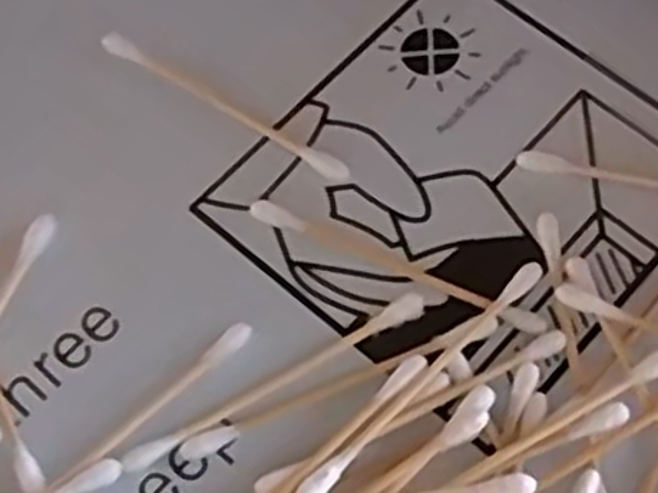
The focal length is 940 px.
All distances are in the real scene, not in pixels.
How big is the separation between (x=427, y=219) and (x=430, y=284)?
0.02m

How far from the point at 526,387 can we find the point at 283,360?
0.174ft

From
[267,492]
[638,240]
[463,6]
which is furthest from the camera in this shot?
[463,6]

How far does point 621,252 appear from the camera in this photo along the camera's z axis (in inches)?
8.23

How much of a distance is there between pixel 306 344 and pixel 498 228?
0.168 feet

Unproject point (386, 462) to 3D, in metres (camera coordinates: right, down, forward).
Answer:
(0.012, 0.045, 0.194)

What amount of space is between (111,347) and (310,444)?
0.05 metres

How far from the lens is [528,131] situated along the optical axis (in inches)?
8.76

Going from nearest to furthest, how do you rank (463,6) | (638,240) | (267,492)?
(267,492) < (638,240) < (463,6)

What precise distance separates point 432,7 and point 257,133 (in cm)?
5.5

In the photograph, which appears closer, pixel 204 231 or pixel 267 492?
pixel 267 492

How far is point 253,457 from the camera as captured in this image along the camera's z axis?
0.20 metres

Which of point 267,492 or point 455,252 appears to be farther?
point 455,252

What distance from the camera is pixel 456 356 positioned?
20.0 cm

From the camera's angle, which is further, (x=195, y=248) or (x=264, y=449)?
(x=195, y=248)

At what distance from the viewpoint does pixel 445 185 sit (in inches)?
8.65

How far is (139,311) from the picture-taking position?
21.6 centimetres

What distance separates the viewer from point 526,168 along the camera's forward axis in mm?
219

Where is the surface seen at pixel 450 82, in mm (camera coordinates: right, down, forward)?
(30, -40, 230)

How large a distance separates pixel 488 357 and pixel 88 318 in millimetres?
89

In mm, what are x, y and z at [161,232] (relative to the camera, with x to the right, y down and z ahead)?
(-38, -3, 223)

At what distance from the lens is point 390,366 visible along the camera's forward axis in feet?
0.66

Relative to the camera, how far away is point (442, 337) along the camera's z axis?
7.99 inches
